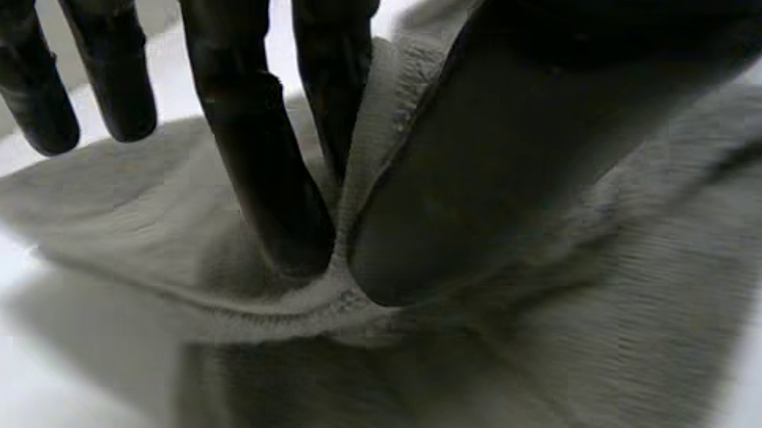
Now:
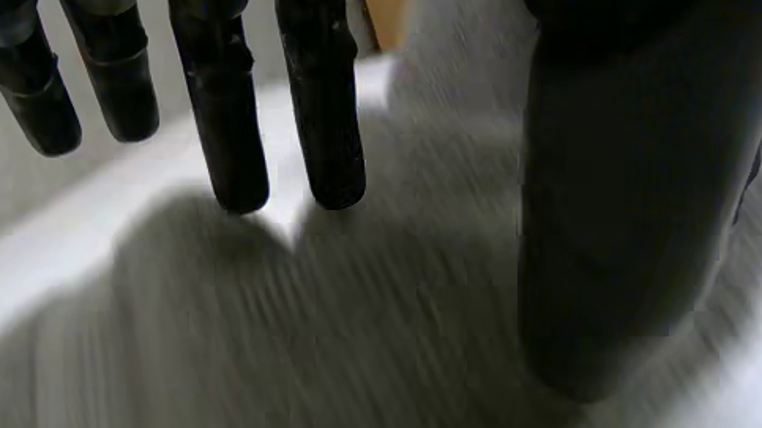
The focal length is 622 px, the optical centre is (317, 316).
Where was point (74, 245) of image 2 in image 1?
hidden
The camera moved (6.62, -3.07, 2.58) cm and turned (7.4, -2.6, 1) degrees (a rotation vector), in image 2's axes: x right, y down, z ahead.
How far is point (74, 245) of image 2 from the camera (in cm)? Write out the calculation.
Match in image 1: hidden, so can't triangulate
Estimated depth: about 53.3 cm
